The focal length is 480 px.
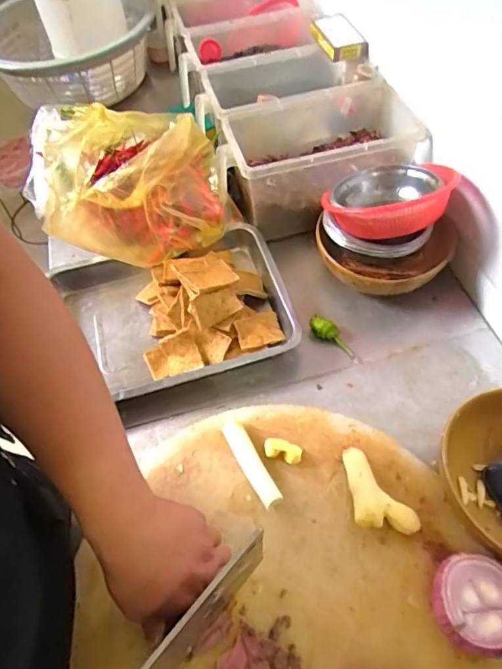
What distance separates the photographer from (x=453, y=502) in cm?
49.0

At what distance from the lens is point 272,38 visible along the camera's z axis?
0.849 meters

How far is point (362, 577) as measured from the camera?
0.482 meters

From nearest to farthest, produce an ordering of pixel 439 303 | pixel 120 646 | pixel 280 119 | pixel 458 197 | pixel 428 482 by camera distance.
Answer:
pixel 120 646 < pixel 428 482 < pixel 458 197 < pixel 439 303 < pixel 280 119

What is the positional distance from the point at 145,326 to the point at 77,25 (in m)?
0.654

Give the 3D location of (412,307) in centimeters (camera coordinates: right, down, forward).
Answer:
(23.2, -3.8, 68.9)

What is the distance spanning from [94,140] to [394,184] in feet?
1.466

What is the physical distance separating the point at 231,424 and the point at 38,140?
709 millimetres

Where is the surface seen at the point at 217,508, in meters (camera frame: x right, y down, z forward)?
(-0.036, 0.191, 0.529)

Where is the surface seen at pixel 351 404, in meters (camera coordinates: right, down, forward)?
(0.127, 0.089, 0.612)

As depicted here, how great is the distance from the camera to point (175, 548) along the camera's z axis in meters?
0.397

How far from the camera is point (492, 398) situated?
55.4 cm

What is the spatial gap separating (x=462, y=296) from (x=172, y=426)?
44.0 cm

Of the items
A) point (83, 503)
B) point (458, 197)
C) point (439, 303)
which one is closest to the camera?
point (83, 503)

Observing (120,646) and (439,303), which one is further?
(439,303)

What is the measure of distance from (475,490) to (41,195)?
0.858 meters

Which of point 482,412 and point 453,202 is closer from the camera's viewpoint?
point 482,412

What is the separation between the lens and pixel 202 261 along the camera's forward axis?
67.8 cm

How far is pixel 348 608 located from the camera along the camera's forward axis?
470mm

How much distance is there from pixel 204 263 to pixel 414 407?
13.32 inches

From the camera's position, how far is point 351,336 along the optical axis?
0.659m

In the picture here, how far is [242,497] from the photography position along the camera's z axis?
529mm

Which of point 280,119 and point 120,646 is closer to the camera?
point 120,646
